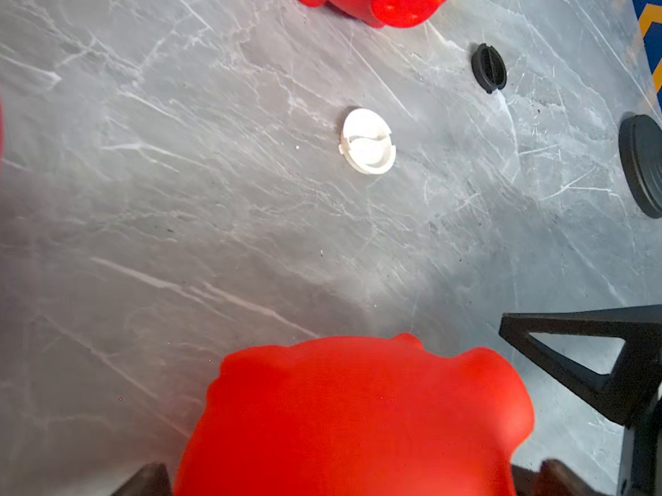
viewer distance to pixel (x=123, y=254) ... 153 mm
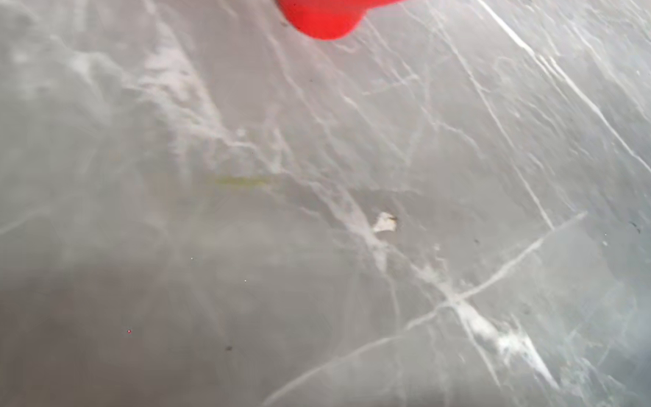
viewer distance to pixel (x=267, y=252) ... 139 mm
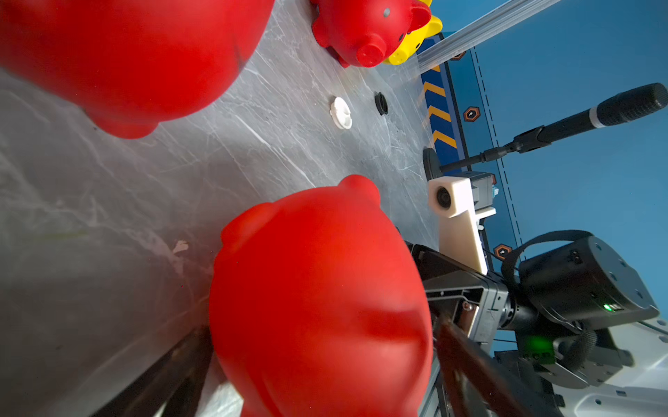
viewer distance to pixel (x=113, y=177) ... 108 mm
